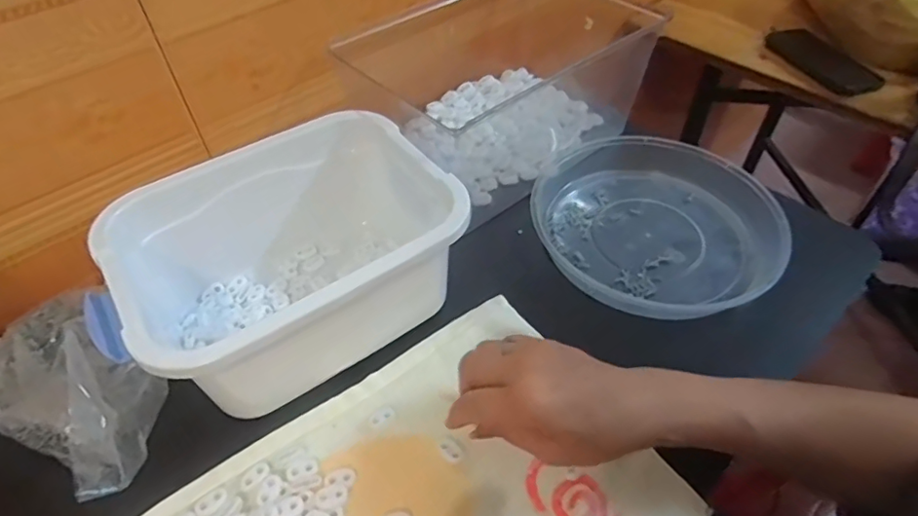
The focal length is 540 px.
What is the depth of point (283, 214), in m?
0.387
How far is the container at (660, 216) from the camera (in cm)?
53.9
